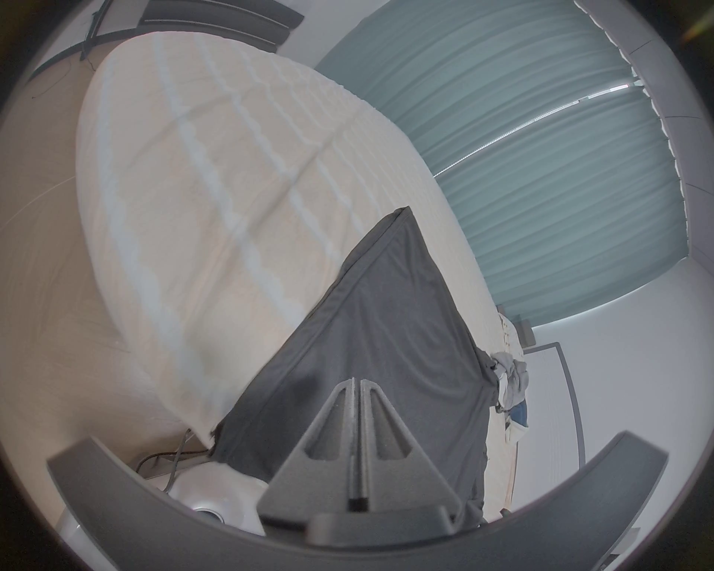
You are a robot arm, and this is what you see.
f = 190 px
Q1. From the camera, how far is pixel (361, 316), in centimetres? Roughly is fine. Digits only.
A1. 19

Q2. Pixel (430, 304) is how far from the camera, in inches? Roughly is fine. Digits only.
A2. 12

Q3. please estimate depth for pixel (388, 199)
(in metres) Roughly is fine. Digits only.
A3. 0.35

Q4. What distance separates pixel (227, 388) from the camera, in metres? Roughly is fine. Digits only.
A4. 0.09

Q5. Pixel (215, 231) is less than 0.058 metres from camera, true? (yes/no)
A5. no

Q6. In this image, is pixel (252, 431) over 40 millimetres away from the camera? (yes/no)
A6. yes

